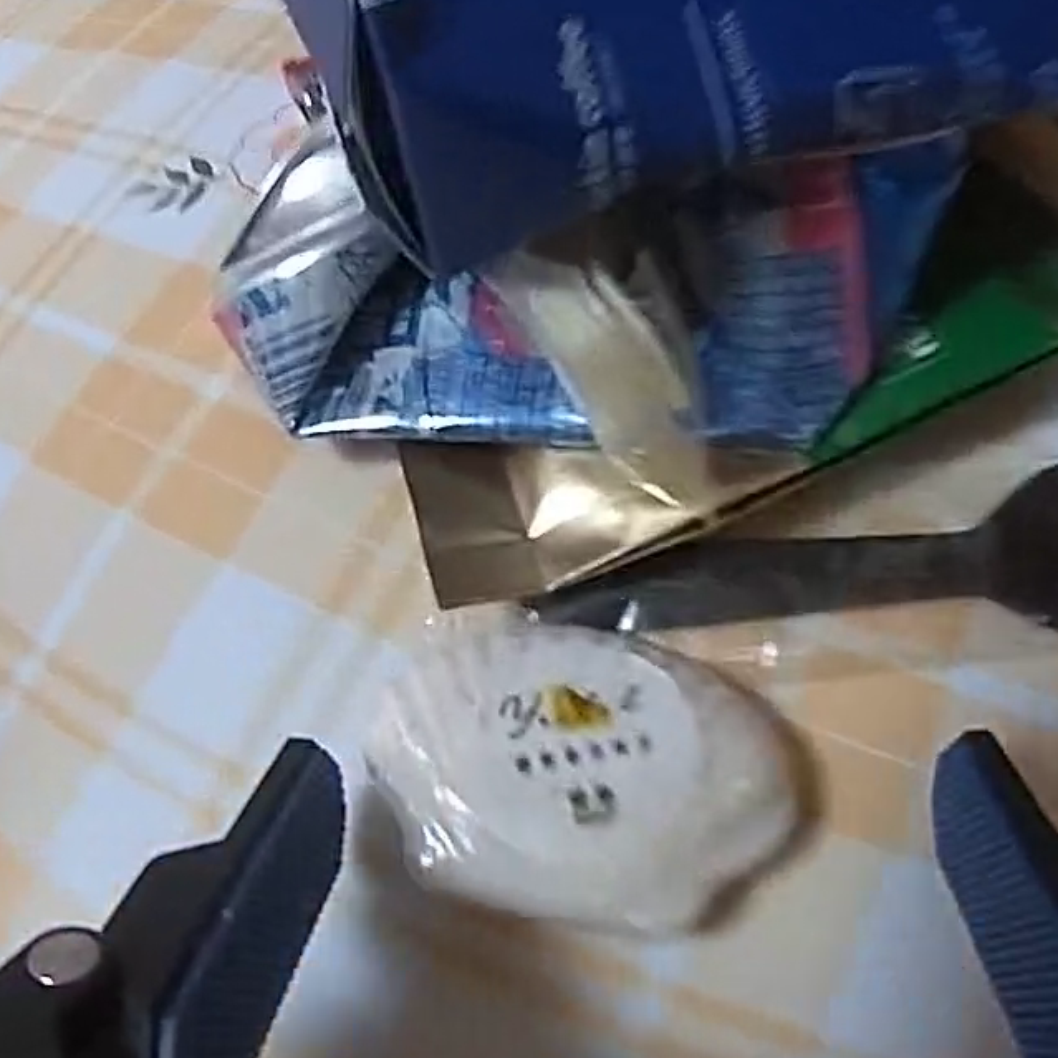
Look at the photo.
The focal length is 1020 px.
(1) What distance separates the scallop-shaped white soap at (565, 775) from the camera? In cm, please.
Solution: 11.4 centimetres
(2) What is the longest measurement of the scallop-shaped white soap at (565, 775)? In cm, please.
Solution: 5.2 centimetres
